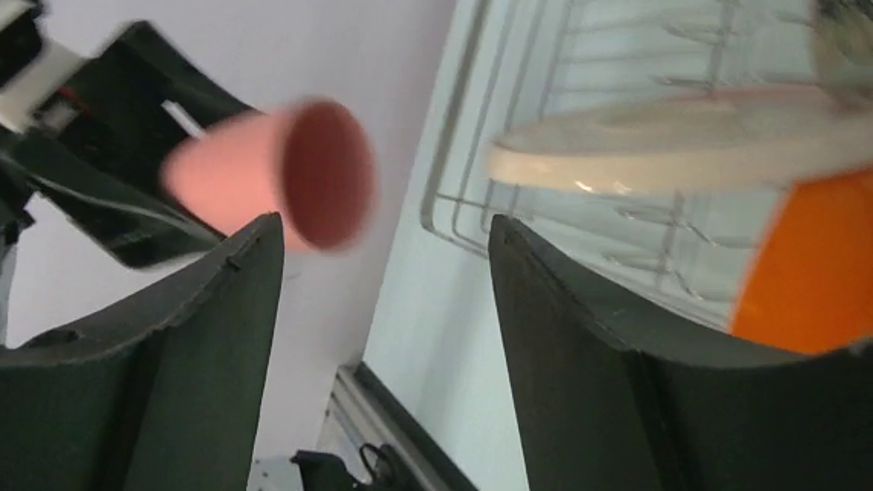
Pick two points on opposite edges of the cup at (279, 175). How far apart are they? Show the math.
Physical size ≈ 11.7 cm
Endpoints: (161, 175), (375, 175)
Size in pixels = 375 − 161 = 214 px
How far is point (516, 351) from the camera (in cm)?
11.7
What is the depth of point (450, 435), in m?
0.633
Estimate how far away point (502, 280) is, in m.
0.131
